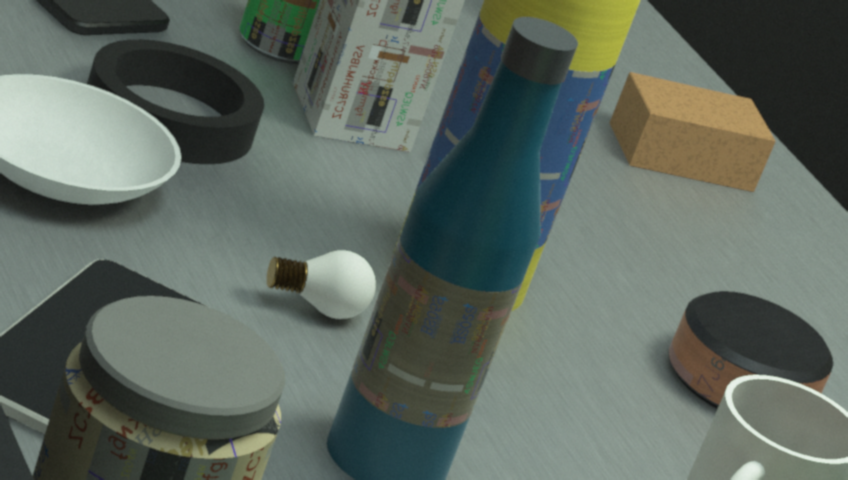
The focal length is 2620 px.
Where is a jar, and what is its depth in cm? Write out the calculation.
Pixel: (164, 397)
Edge pixels: (59, 388), (283, 388)
Apparent size = 283 − 59 = 224 px
Real size ≈ 8.8 cm
Depth = focal length × real size ÷ apparent size = 2620 × 8.8 ÷ 224 = 102.9 cm
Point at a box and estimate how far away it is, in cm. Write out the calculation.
Pixel: (691, 132)
Edge pixels: (613, 115), (771, 150)
Apparent size = √((771 − 613)² + (150 − 115)²) = 162 px
Real size ≈ 10.3 cm
Depth = focal length × real size ÷ apparent size = 2620 × 10.3 ÷ 162 = 166.6 cm
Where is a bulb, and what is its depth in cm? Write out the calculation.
Pixel: (327, 282)
Edge pixels: (310, 302), (335, 251)
Apparent size = √((335 − 310)² + (302 − 251)²) = 57 px
Real size ≈ 2.9 cm
Depth = focal length × real size ÷ apparent size = 2620 × 2.9 ÷ 57 = 133.3 cm
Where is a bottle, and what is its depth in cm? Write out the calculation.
Pixel: (454, 276)
Edge pixels: (402, 231), (523, 277)
Apparent size = √((523 − 402)² + (277 − 231)²) = 129 px
Real size ≈ 5.9 cm
Depth = focal length × real size ÷ apparent size = 2620 × 5.9 ÷ 129 = 119.8 cm
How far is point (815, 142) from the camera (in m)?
4.16
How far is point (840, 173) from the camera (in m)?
4.08
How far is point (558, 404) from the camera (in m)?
1.34
